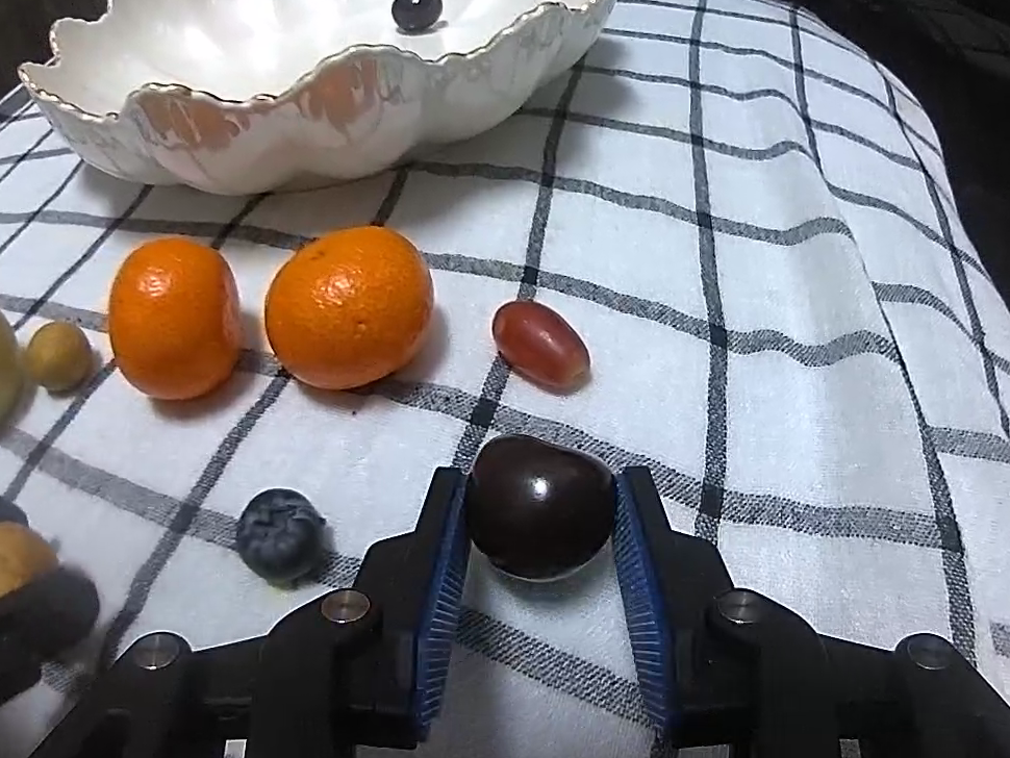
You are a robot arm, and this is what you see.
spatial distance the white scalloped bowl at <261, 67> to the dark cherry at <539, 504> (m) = 0.310
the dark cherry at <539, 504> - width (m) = 0.027
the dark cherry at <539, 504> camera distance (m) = 0.109
